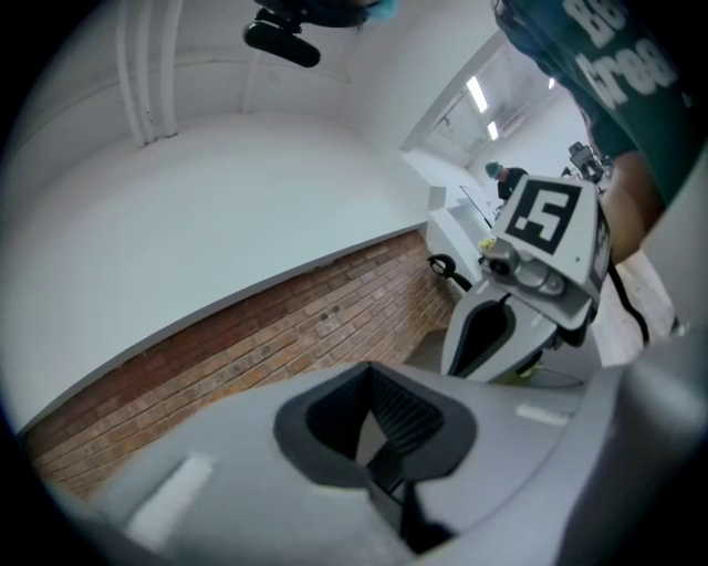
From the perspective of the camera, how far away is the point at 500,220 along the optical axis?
11.8 centimetres

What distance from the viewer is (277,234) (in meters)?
0.659

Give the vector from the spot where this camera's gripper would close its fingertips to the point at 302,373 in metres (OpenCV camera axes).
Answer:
(-0.251, 0.330, 0.505)

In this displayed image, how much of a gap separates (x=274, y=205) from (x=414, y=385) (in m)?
0.876

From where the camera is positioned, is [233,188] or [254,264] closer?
[254,264]

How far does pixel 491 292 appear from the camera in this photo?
0.437 ft

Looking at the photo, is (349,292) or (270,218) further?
(349,292)

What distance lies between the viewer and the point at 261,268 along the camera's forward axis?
579 mm

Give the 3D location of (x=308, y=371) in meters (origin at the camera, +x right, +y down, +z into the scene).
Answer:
(-0.223, 0.384, 0.627)

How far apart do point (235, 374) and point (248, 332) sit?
6.83 inches

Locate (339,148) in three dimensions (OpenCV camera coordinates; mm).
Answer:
(-192, -1129, 1197)

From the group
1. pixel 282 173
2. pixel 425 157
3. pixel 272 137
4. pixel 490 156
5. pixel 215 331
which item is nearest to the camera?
pixel 215 331

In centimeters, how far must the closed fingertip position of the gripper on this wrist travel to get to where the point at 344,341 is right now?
69.0

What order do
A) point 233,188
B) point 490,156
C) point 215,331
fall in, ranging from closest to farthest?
point 215,331
point 233,188
point 490,156

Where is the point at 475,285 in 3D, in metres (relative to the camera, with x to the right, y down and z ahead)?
(0.119, 0.006, 0.156)

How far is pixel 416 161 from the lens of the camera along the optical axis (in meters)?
1.326

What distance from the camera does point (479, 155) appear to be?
3847mm

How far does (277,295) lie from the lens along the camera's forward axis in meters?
0.690

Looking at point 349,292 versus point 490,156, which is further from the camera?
point 490,156

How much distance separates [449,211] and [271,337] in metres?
2.140

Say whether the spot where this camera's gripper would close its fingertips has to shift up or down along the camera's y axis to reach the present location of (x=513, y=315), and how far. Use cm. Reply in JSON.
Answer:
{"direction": "up", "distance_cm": 2.5}

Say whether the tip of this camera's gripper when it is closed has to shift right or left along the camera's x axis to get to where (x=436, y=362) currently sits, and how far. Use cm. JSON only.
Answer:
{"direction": "right", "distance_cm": 32.0}

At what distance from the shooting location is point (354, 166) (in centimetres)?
116.7

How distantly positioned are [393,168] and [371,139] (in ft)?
1.537

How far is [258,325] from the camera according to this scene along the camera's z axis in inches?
23.97

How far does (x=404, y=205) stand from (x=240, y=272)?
122.2 centimetres

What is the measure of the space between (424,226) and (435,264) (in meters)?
0.460
